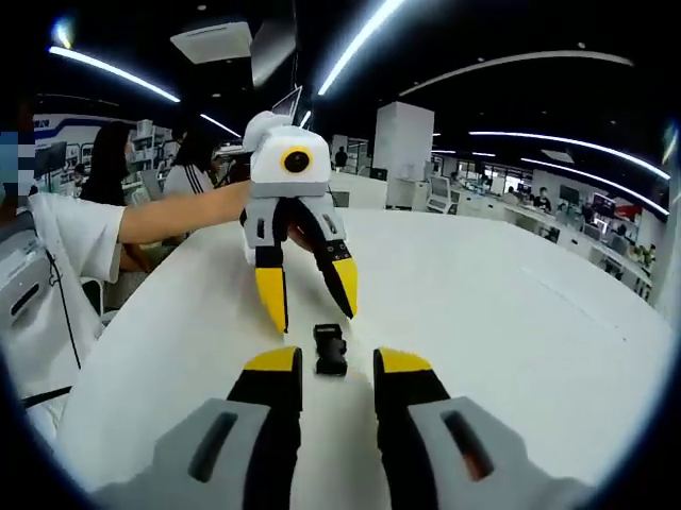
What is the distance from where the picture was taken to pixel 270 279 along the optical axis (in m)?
0.17

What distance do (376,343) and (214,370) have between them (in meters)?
0.12

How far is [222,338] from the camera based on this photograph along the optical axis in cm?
14.9

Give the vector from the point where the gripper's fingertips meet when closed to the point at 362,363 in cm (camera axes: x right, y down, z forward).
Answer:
(0.5, 2.4, 2.0)

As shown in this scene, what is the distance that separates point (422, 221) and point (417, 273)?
0.34 m

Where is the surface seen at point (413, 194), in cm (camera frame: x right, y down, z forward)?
(143.2, -114.6, 410.9)

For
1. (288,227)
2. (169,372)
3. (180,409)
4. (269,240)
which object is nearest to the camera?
(180,409)

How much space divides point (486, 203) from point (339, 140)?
4.02 metres

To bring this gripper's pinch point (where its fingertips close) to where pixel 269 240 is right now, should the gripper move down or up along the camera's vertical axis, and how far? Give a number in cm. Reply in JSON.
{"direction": "up", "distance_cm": 6.6}

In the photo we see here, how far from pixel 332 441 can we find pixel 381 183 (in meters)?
2.23

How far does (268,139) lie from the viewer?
17.3 centimetres

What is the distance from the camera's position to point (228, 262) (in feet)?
0.89

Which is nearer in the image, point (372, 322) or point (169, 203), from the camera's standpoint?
point (372, 322)

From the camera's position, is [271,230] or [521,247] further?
[521,247]

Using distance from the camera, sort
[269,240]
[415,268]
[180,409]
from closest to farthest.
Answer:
[180,409] → [269,240] → [415,268]

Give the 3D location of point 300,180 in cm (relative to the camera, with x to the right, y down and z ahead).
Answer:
(-3.6, -6.7, 19.4)

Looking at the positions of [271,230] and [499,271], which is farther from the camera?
[499,271]

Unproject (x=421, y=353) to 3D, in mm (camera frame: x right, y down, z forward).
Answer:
(66, 80, 160)

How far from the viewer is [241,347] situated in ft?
0.47

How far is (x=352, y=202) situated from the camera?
210.3 cm

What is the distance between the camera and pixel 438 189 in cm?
300.0

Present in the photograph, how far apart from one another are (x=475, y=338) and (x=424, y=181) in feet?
13.95

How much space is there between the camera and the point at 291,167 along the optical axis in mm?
185

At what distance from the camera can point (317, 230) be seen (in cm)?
20.8

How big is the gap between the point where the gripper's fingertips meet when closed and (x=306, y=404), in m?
0.05

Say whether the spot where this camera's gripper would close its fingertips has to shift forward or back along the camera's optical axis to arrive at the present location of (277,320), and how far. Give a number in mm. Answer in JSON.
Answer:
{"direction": "forward", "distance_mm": 33}

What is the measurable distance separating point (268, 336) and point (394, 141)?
4.82 m
